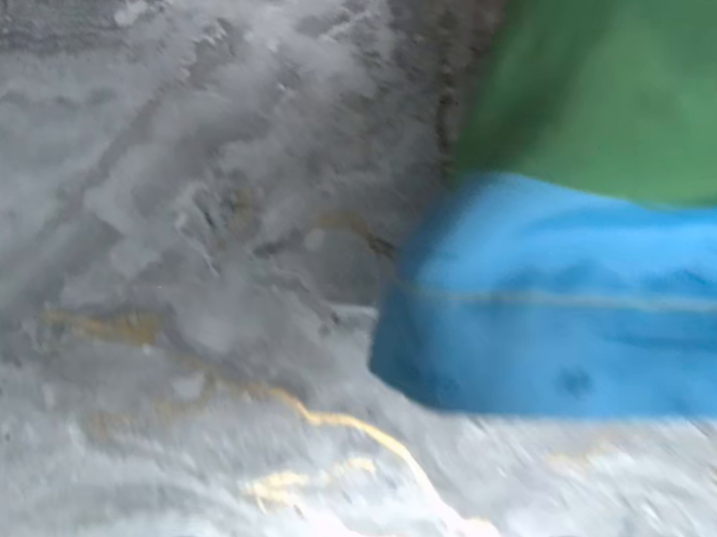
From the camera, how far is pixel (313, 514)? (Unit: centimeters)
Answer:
16.3 cm
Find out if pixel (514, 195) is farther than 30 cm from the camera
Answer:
no
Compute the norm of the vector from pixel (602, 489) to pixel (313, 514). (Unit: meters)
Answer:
0.075 m
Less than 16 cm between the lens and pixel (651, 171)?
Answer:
yes
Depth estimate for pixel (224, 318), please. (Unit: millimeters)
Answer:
157 mm
